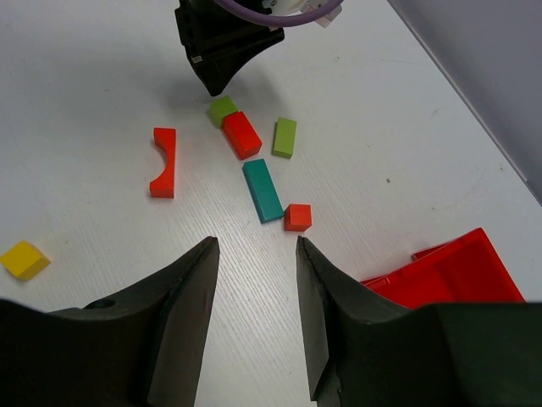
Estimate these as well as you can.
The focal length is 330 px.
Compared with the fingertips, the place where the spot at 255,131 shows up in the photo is higher.
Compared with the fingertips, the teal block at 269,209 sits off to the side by 3 mm to the right.
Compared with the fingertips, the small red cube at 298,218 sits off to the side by 36 mm to the right.
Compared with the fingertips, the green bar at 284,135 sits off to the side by 22 mm to the right.
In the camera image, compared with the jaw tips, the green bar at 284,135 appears higher.
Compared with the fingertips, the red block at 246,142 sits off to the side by 25 mm to the left.
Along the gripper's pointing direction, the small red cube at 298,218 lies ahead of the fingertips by 147 mm.
